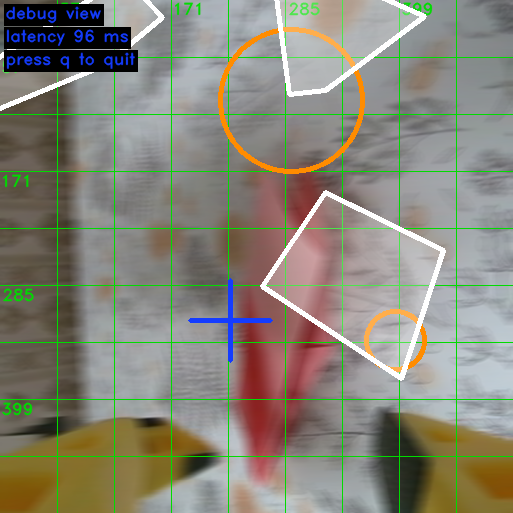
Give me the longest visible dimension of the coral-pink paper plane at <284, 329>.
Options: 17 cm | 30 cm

17 cm

